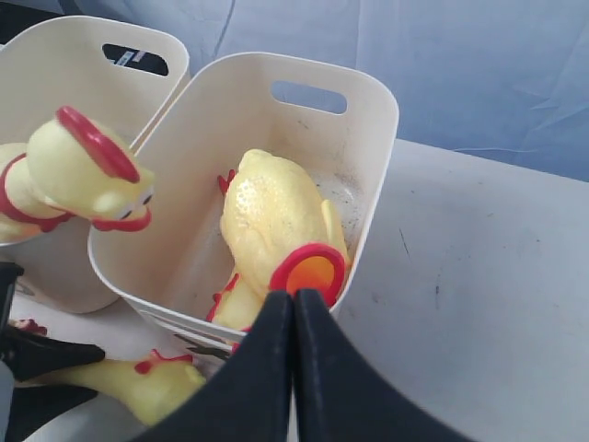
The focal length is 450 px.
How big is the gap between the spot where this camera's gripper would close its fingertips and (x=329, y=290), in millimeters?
162

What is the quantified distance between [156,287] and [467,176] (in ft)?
1.104

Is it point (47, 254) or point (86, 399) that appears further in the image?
point (86, 399)

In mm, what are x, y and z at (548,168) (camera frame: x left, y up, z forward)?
(-345, 46, 619)

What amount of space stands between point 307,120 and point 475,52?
0.239 meters

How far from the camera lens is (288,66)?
40.1 cm

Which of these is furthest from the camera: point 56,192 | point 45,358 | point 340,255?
point 45,358

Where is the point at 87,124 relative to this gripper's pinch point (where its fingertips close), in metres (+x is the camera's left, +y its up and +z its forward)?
(0.076, 0.061, 0.050)

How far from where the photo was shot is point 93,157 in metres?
0.170

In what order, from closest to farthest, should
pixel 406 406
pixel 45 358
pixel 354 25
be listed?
pixel 406 406
pixel 45 358
pixel 354 25

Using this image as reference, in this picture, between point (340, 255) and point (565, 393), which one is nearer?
point (340, 255)

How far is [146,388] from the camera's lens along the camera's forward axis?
33.6 cm

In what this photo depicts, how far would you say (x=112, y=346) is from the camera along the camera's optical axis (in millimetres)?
392

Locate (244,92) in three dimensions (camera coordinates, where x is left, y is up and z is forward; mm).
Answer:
(45, 103, 425)

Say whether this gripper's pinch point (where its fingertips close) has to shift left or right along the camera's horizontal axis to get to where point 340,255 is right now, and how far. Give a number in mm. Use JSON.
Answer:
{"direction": "right", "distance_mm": 30}

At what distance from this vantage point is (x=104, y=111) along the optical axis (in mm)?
510

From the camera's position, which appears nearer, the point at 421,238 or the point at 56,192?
the point at 56,192

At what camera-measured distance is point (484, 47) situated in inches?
20.65

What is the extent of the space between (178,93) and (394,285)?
0.256m

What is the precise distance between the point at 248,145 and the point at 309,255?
22.4 centimetres

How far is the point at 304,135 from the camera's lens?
459mm

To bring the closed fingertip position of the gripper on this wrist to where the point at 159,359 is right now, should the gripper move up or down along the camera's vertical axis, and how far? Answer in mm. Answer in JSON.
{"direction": "down", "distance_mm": 94}

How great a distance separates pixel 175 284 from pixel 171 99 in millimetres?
163

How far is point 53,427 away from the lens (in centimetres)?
35.6

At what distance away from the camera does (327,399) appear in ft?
0.225

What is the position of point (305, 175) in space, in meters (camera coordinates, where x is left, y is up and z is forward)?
(-0.009, 0.020, 0.340)

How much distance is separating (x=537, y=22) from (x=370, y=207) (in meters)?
0.318
